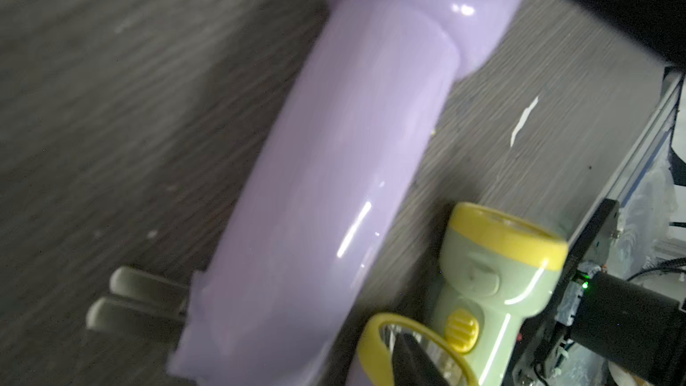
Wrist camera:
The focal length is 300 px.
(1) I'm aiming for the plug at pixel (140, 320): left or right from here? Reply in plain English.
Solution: Hmm, left.
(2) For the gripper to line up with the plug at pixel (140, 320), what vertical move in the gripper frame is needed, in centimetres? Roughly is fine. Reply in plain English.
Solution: Just 2 cm up.
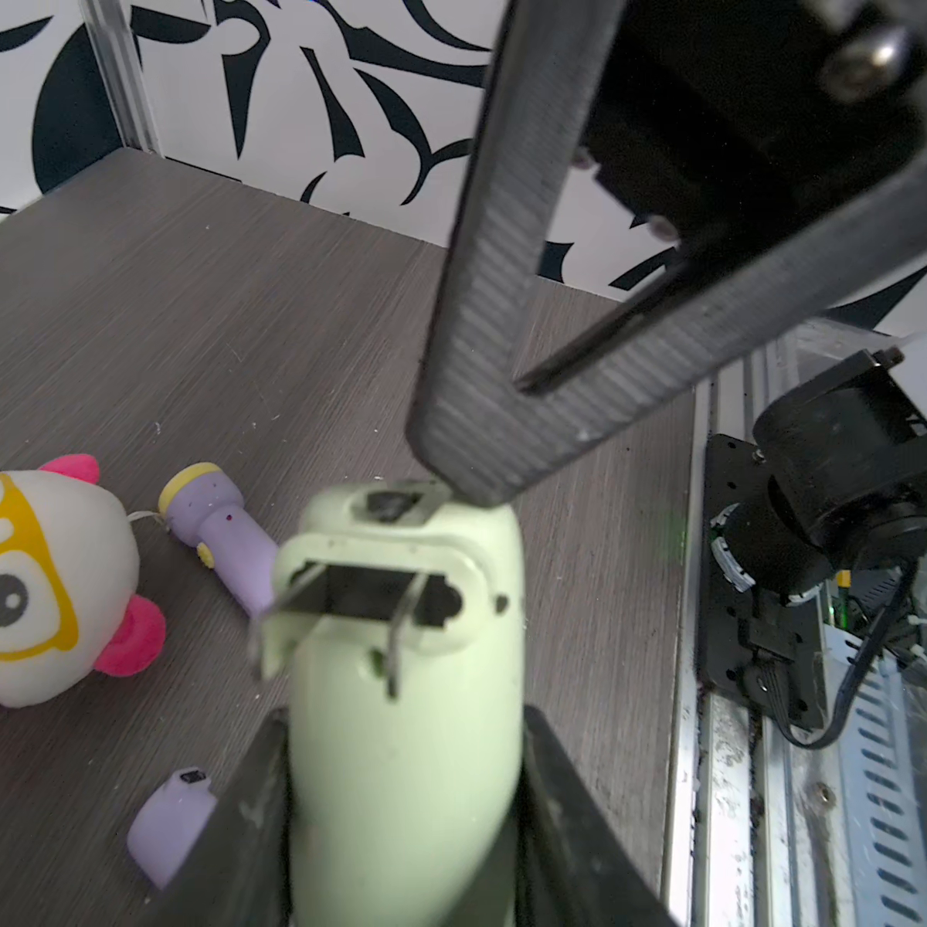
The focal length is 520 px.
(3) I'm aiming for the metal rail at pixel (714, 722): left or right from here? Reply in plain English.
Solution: Hmm, right.
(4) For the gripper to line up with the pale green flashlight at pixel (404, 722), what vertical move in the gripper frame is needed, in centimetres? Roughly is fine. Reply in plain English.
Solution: Just 3 cm up.
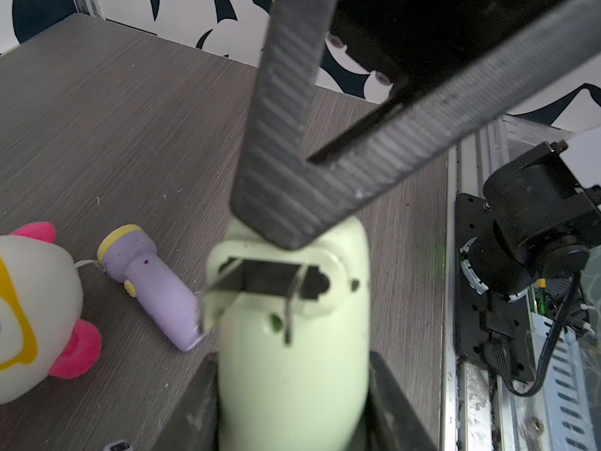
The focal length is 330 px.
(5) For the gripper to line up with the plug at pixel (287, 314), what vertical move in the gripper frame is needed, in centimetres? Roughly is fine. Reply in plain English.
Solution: Just 4 cm up.
